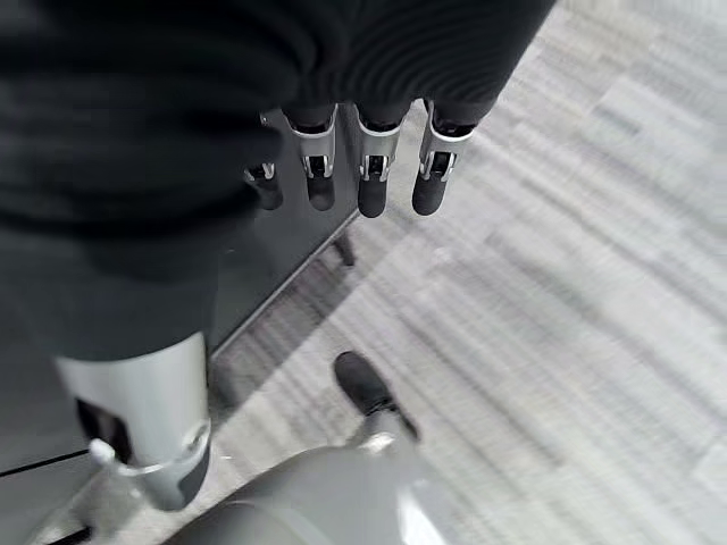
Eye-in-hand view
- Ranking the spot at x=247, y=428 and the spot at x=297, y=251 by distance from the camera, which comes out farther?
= spot at x=247, y=428
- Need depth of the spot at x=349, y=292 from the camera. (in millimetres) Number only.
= 630
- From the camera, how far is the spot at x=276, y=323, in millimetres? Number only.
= 637
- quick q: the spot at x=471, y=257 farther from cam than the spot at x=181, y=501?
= yes
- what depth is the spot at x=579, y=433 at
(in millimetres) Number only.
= 524
